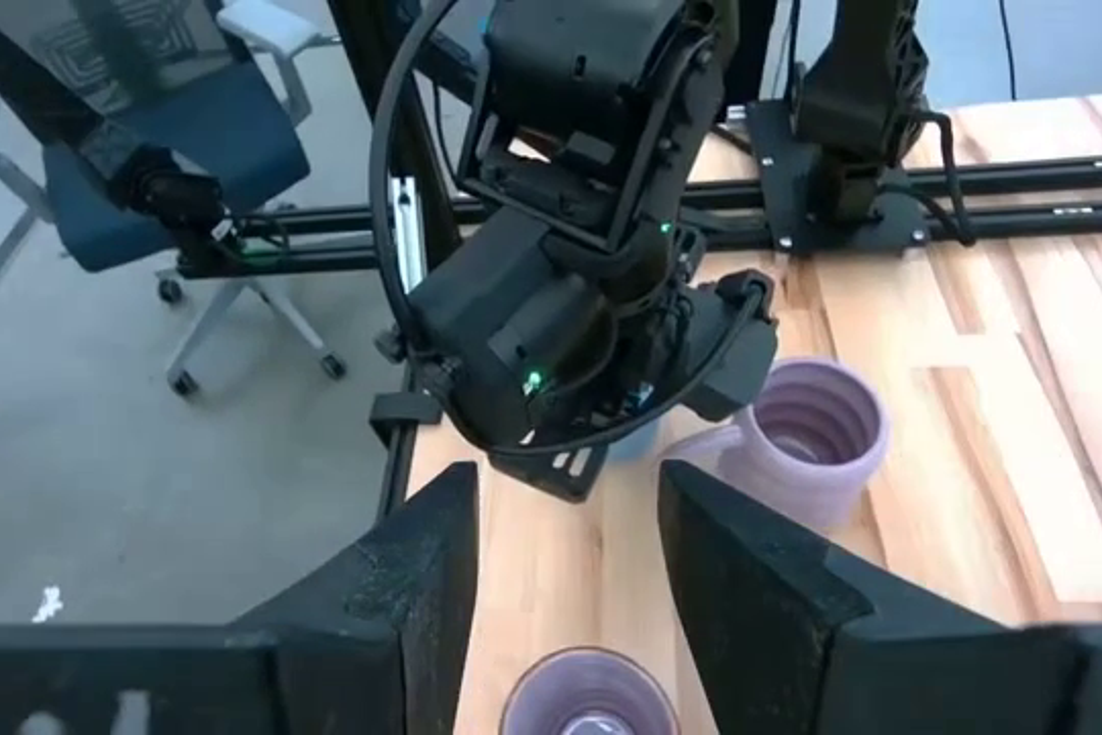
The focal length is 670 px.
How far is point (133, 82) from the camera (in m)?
1.465
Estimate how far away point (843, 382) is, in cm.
39.9
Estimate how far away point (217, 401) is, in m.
1.653
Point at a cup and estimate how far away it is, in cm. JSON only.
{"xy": [584, 695], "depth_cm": 36.4}
